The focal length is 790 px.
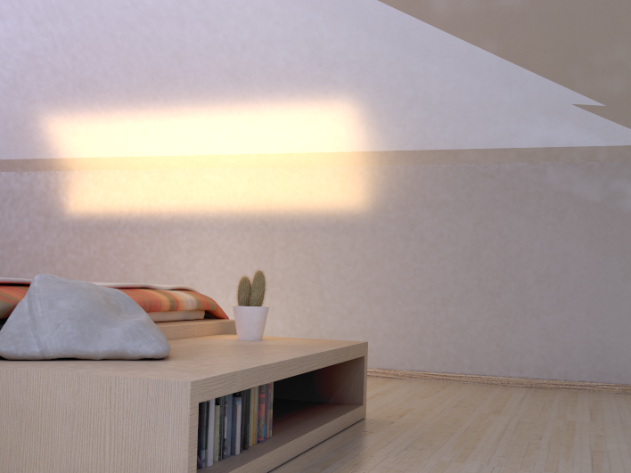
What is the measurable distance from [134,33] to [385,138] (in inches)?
60.2

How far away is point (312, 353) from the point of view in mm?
2558

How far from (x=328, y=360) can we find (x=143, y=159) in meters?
2.83

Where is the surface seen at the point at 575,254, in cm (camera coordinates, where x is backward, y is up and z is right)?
(-425, -10, 141)

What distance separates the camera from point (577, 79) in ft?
13.1

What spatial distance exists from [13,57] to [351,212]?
224 centimetres

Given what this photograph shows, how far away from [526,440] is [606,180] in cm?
197

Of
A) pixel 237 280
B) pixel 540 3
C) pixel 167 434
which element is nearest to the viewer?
pixel 167 434

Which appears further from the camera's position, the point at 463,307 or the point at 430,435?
the point at 463,307

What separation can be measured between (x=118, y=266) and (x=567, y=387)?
2882mm

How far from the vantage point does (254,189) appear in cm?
490

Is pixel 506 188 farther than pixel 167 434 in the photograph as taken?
Yes

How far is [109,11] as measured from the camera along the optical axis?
176 inches

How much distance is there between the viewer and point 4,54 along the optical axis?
4.85m

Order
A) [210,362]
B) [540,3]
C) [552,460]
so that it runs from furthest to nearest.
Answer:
[540,3]
[552,460]
[210,362]

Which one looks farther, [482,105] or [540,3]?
[482,105]

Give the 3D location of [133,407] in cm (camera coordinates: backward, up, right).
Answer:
(-180, -39, -41)

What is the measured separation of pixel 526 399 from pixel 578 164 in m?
1.34

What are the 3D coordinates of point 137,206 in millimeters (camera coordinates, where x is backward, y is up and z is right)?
(-5159, 194, -1149)

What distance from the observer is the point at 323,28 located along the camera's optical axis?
4.18m

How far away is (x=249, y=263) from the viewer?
487 centimetres

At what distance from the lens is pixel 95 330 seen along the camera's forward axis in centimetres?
217

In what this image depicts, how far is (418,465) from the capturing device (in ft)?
7.61
